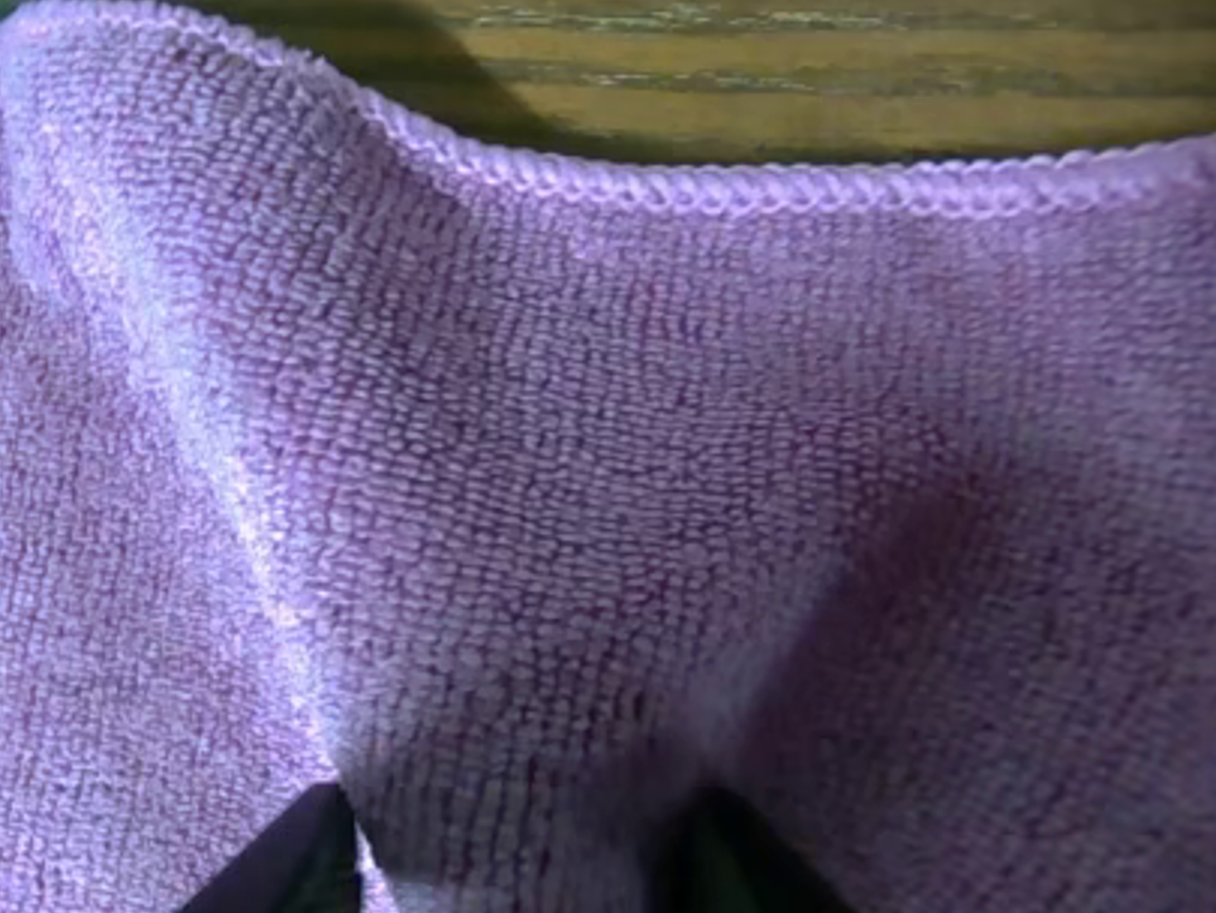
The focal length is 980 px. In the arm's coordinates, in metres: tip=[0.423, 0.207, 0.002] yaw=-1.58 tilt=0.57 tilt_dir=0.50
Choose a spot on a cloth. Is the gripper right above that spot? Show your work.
Cloth: pixel (211, 445)
Where the gripper would land: (517, 864)
Error right in the image ≈ -0.033 m
Error up in the image ≈ 0.042 m
Image right, in the arm's axes = (cos(yaw), sin(yaw)) = (cos(-1.58), sin(-1.58)) = (-0.009, -1.000)
Image up, in the arm's axes = (-sin(yaw), cos(yaw)) = (1.000, -0.009)
Move = error right × image right + error up × image up = -0.033 × (-0.009, -1.000) + 0.042 × (1.000, -0.009) = (0.042, 0.033) m
Goal = tip + move = (0.423, 0.207) + (0.042, 0.033) = (0.465, 0.240) m
Distance to move = √(0.042² + 0.033²) = 0.053 m
Lined up (within 0.02 m)? 0.053 ≥ 0.02, so no
